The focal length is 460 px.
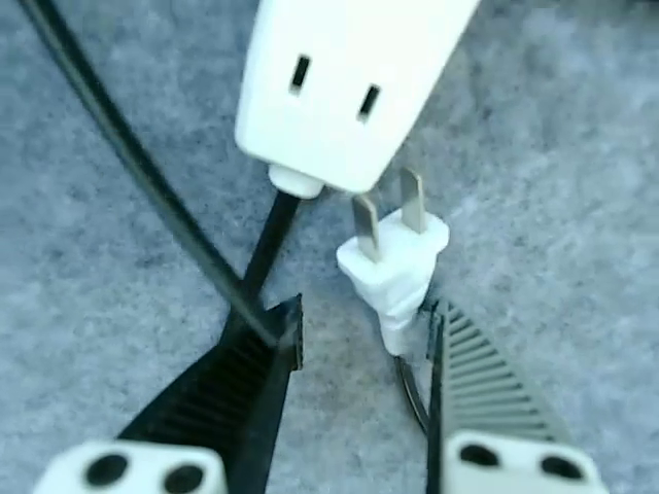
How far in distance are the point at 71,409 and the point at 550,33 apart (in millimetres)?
166

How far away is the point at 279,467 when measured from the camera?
161 millimetres

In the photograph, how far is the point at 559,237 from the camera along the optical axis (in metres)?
0.111

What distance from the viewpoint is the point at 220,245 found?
115mm

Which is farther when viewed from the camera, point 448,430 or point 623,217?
point 623,217

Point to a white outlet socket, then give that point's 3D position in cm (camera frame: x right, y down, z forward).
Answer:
(345, 83), at (0.3, -2.6, 7.4)

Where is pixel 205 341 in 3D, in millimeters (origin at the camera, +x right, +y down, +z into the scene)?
(-35, 26, 132)

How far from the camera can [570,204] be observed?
106mm

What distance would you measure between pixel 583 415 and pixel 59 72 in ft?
0.543

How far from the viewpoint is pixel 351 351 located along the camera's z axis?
0.132 meters

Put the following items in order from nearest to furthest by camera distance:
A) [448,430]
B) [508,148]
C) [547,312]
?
[448,430] → [508,148] → [547,312]

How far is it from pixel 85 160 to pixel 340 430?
108 mm

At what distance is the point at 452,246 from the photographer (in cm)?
11.3

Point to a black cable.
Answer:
(135, 166)

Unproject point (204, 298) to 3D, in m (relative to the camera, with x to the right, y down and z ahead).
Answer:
(-0.033, 0.014, 0.124)

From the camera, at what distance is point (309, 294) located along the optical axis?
122 millimetres

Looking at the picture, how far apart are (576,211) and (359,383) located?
7.5 cm

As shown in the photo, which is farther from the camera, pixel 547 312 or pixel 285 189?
pixel 547 312

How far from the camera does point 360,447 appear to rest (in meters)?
0.154
